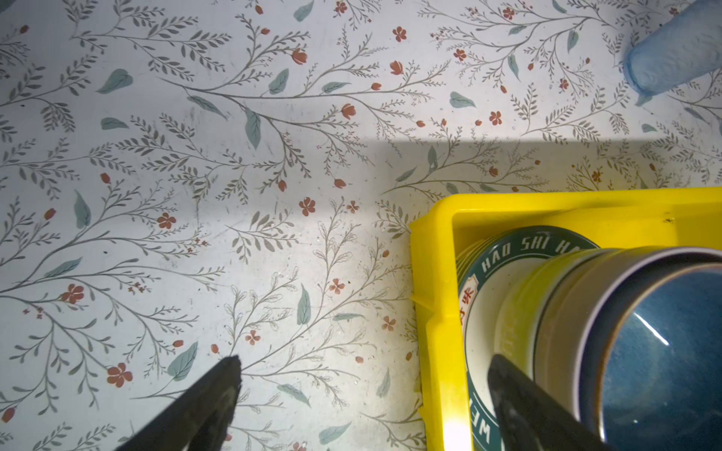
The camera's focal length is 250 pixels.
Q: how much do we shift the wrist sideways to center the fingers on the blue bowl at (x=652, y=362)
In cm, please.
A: right by 21.6 cm
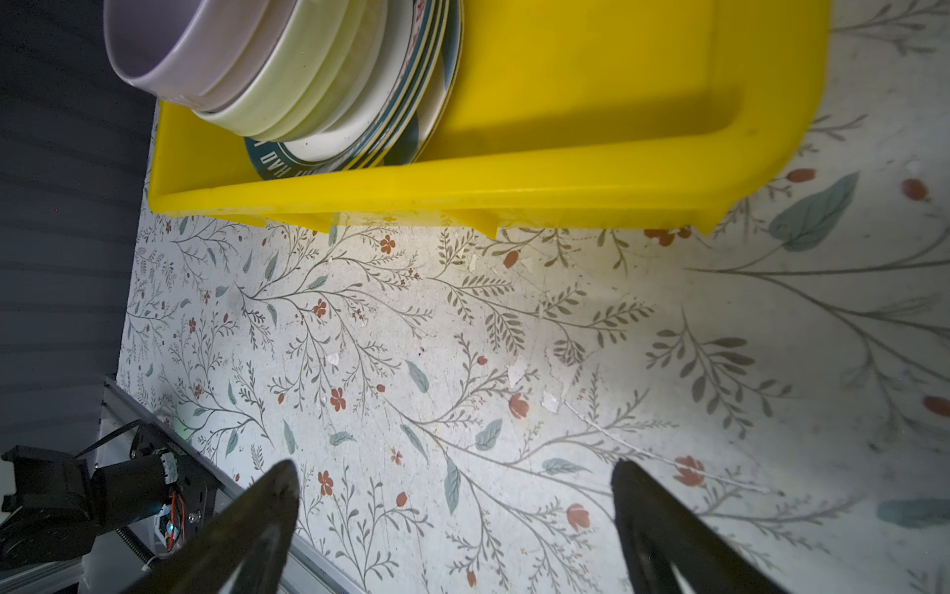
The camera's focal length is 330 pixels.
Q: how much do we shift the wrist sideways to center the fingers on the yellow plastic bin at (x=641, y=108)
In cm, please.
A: right by 9.2 cm
